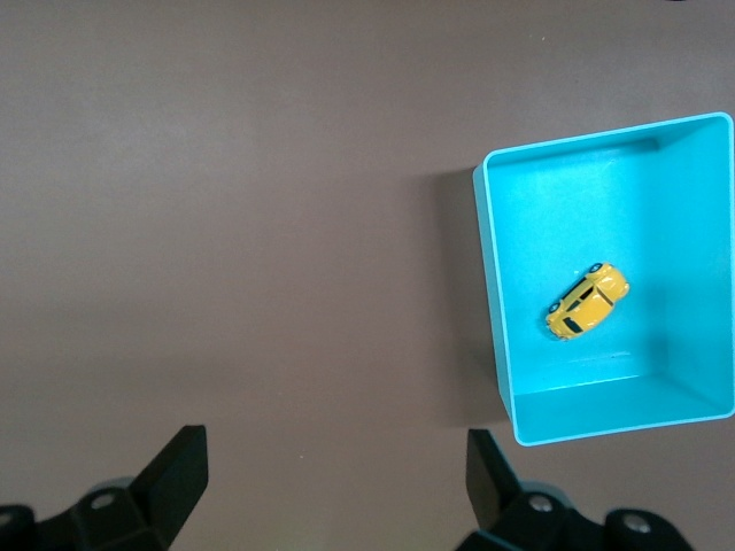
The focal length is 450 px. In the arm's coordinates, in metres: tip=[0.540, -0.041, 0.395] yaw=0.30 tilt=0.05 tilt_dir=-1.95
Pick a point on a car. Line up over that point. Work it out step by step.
Car: at (580, 310)
Spot straight below the gripper: (368, 274)
Offset right in the image ≈ 0.247 m
Offset up in the image ≈ -0.038 m
Image right, in the arm's axes = (cos(yaw), sin(yaw)) = (cos(0.30), sin(0.30)) = (0.955, 0.296)
Image up, in the arm's axes = (-sin(yaw), cos(yaw)) = (-0.296, 0.955)
Move = offset right × image right + offset up × image up = 0.247 × (0.955, 0.296) + (-0.038) × (-0.296, 0.955) = (0.247, 0.037) m
Goal = tip + move = (0.540, -0.041) + (0.247, 0.037) = (0.787, -0.004) m
Length of the move = √(0.247² + 0.037²) = 0.250 m
Lined up already (within 0.02 m)? 0.250 ≥ 0.02, so no
